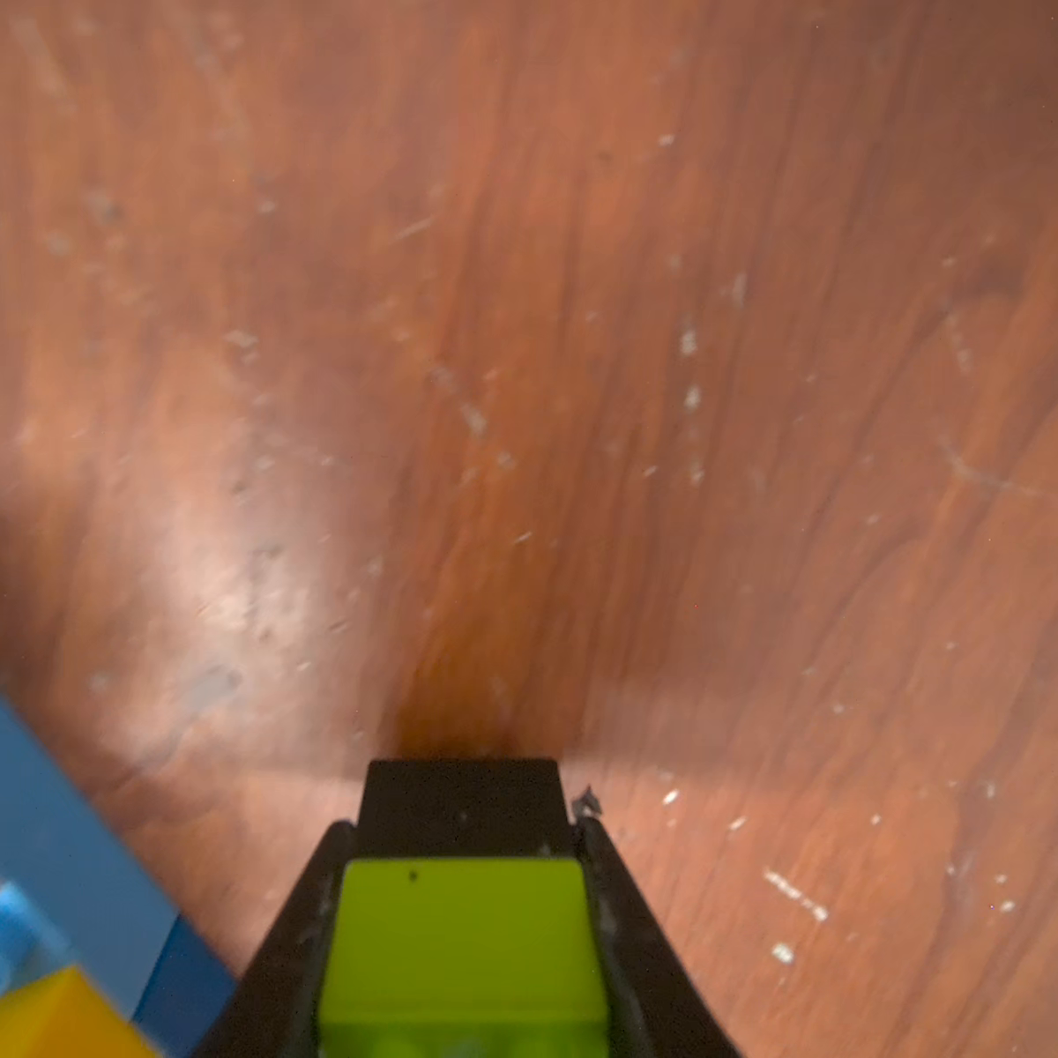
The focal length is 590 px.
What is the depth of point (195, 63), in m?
0.07
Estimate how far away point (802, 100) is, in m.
0.08
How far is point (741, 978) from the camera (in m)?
0.12
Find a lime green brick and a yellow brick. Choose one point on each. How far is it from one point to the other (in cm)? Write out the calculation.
Lime green brick: at (462, 967), depth ≈ 6.8 cm
Yellow brick: at (51, 1019), depth ≈ 8.8 cm
Gap across the image ≈ 6.5 cm
Depth gap = 8.8 − 6.8 = 2.0 cm
Distance = √(gap across the image² + depth gap²) = √(6.5² + 2.0²) = 6.8 cm
